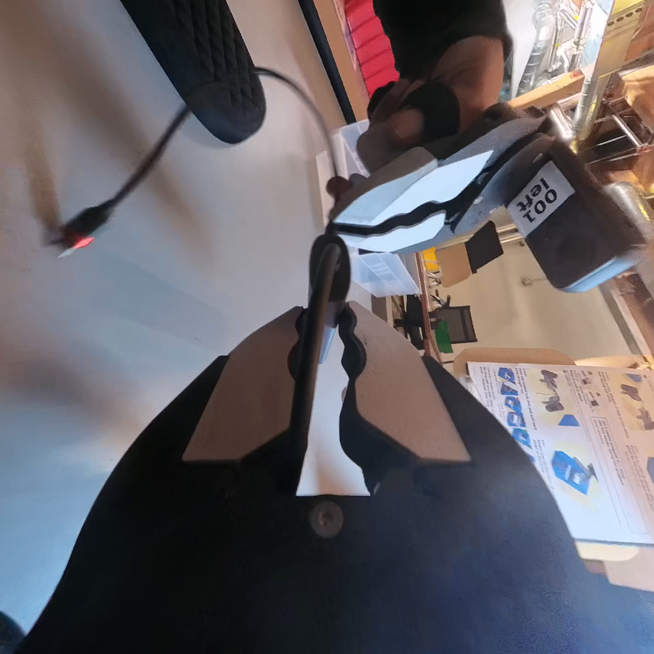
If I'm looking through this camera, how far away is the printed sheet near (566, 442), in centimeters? 48.2cm
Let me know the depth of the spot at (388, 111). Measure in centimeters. 17.8cm
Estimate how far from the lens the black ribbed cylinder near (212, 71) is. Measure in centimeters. 21.3cm
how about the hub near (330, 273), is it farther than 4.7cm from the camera yep
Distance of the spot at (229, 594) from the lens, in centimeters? 4.1cm
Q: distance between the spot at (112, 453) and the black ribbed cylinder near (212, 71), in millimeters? 271mm
